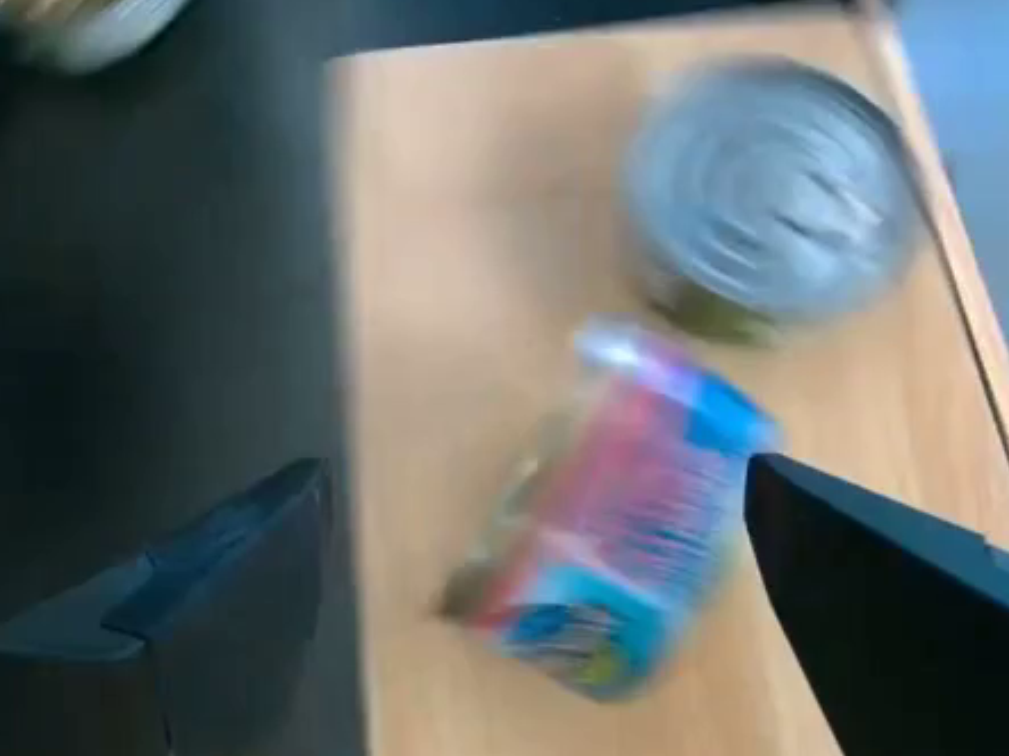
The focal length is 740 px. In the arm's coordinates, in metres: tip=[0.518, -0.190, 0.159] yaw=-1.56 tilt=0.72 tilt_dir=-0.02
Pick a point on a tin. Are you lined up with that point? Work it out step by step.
Tin: pixel (613, 540)
Where the gripper would land if lowered vertically: (498, 573)
Error right in the image ≈ 0.017 m
Error up in the image ≈ -0.003 m
Image right, in the arm's axes = (cos(yaw), sin(yaw)) = (cos(-1.56), sin(-1.56)) = (0.011, -1.000)
Image up, in the arm's axes = (-sin(yaw), cos(yaw)) = (1.000, 0.011)
Move = error right · image right + error up · image up = 0.017 · (0.011, -1.000) + (-0.003) · (1.000, 0.011) = (-0.003, -0.017) m
Goal = tip + move = (0.518, -0.190) + (-0.003, -0.017) = (0.515, -0.207) m
Distance to move = √((-0.003)² + (-0.017)²) = 0.017 m
Lined up (within 0.02 m)? 0.017 < 0.02, so yes
